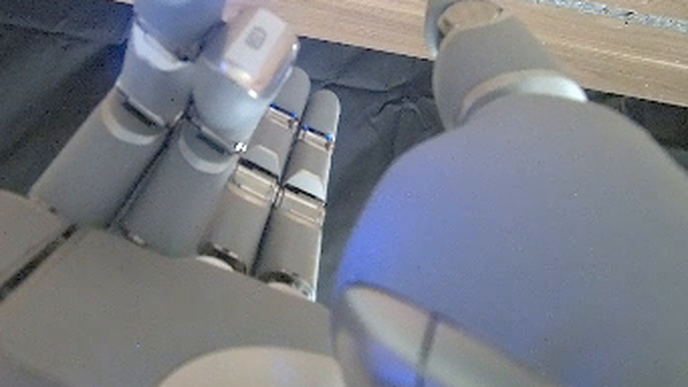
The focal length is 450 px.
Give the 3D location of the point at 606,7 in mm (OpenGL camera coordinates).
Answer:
(215, 149, -426)

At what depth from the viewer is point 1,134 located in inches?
20.24

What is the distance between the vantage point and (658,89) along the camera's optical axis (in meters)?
0.73

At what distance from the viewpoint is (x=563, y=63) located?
63.3cm

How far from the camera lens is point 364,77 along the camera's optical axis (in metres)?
0.67

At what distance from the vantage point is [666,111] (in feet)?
2.79

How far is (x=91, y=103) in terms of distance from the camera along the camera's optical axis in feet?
1.80

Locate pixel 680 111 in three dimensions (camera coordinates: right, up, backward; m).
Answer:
(0.529, 0.130, -0.858)

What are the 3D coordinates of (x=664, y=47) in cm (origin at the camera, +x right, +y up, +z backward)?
(31.5, 14.1, -52.7)

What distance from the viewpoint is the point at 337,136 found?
2.204 feet

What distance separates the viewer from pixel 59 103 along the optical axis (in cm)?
53.4

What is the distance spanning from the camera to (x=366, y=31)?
56.1 centimetres
